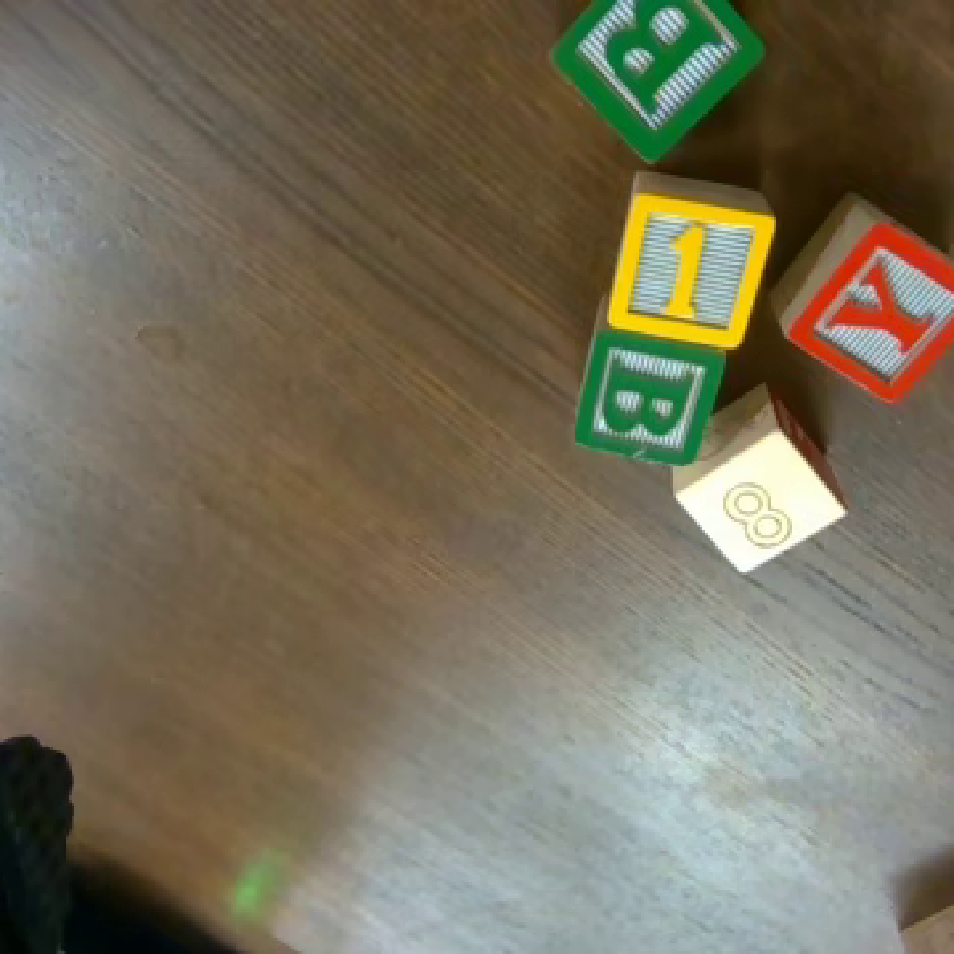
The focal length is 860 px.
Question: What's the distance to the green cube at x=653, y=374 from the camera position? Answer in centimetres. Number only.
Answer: 19.7

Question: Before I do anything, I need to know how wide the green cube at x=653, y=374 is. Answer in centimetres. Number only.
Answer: 3.0

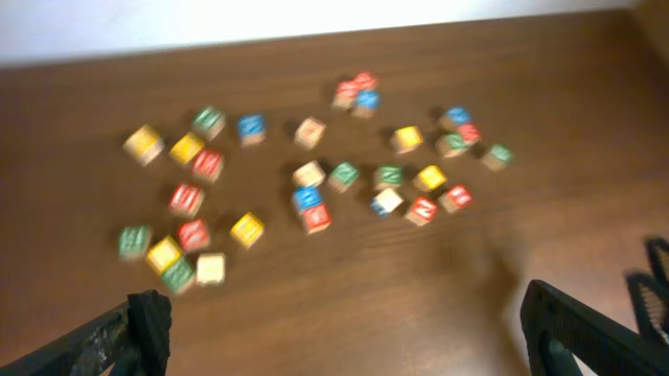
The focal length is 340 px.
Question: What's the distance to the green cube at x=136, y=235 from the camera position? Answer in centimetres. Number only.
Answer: 43.5

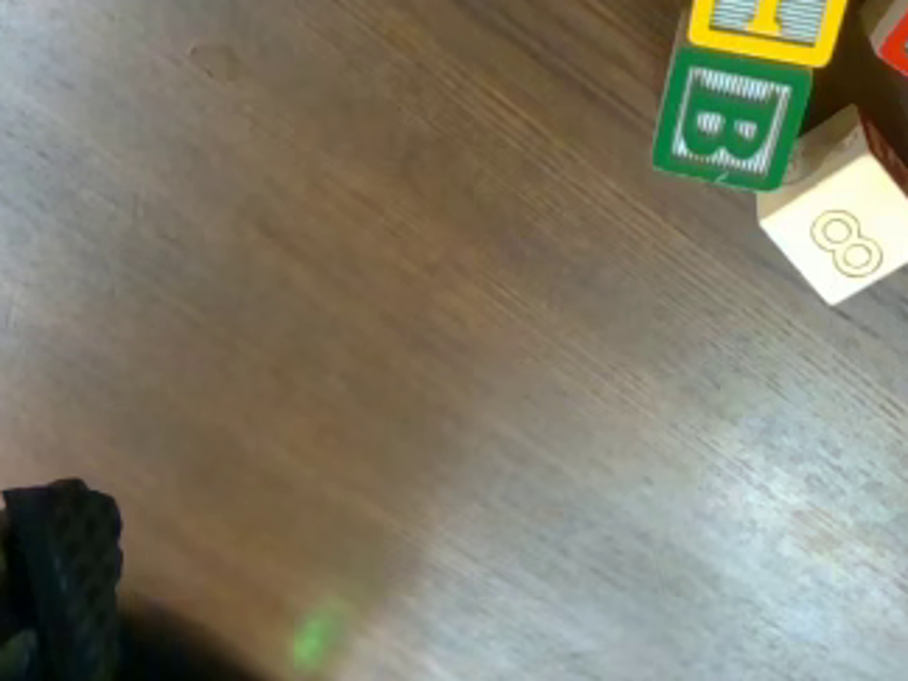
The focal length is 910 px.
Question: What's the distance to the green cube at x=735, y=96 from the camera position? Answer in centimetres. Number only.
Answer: 19.7

